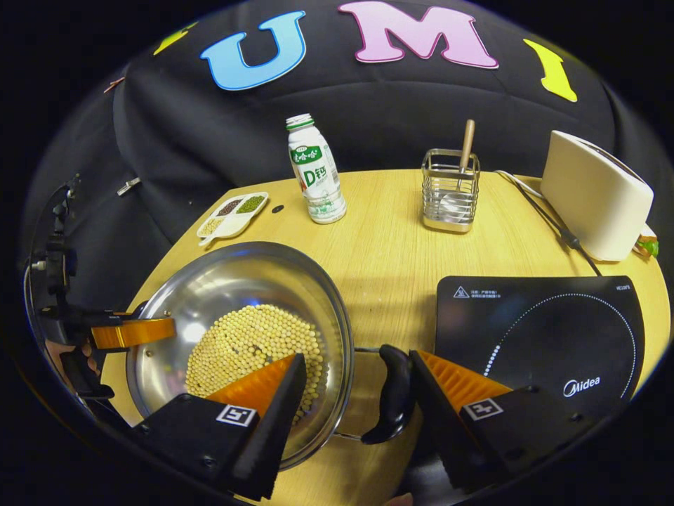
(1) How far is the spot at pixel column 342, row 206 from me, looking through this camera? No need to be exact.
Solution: Depth: 37 cm.
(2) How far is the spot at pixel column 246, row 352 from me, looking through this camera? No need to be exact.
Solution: Depth: 20 cm.
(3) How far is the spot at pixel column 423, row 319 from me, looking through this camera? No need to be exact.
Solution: Depth: 21 cm.
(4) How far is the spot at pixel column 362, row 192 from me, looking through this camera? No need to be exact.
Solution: Depth: 43 cm.
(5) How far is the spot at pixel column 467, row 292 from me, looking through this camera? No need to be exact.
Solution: Depth: 17 cm.
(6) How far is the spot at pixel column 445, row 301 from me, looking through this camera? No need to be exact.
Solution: Depth: 17 cm.
